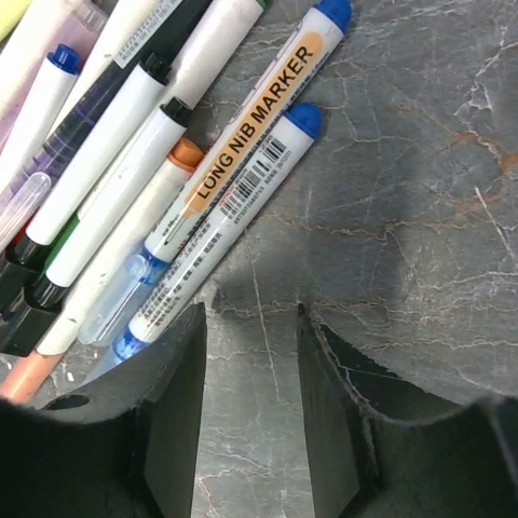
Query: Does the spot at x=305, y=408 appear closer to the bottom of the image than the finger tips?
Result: Yes.
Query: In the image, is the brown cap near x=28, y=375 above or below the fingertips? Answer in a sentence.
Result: The brown cap near x=28, y=375 appears below the fingertips in the image.
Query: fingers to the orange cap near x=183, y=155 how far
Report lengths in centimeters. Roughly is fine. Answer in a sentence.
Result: Measured from the fingertips, the orange cap near x=183, y=155 is 5 cm away.
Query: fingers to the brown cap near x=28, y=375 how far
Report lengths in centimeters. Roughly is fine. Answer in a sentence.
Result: Measured from the fingertips, the brown cap near x=28, y=375 is 9 cm away.
